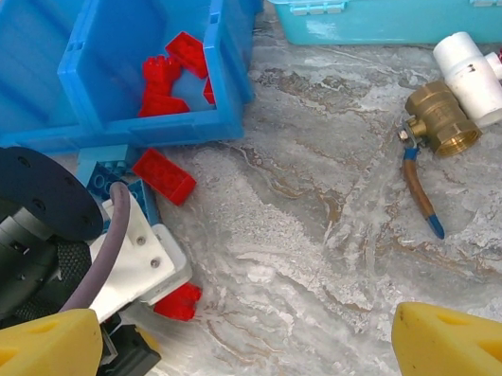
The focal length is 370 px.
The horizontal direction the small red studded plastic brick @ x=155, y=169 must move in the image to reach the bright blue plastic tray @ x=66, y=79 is left.
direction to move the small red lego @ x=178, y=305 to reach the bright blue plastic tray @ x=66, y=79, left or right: left
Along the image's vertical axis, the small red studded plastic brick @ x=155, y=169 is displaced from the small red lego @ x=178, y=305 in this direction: up.
